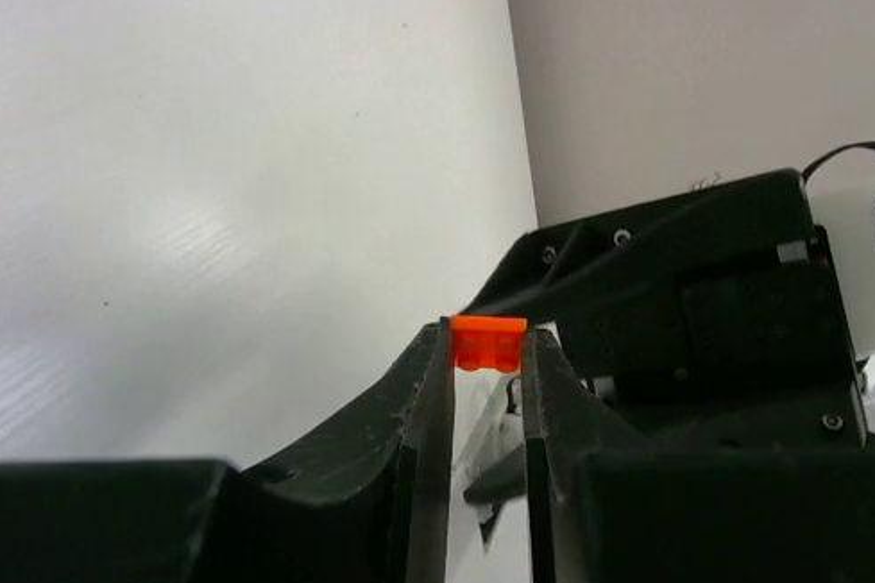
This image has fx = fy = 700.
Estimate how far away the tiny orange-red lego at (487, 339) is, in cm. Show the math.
True span ≈ 1.1 cm
Endpoints: (486, 368), (488, 316)
Span in pixels = √((488 - 486)² + (368 - 316)²) = 52 px
Depth = focal length · true span / span in pixels = 700 · 1.1 / 52 = 14.8 cm
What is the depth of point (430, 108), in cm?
59.8
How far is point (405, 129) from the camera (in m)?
0.556
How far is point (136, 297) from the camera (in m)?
0.316
